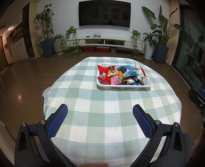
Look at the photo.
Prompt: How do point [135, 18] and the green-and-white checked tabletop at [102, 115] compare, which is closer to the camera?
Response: the green-and-white checked tabletop at [102, 115]

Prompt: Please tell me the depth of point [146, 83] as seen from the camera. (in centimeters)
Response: 39.2 centimeters

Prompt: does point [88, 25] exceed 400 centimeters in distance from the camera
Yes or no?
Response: no

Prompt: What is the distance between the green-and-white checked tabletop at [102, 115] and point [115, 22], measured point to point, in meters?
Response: 2.238 meters

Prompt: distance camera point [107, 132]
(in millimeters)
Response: 232 millimeters

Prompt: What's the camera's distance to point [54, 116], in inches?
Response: 2.9 inches

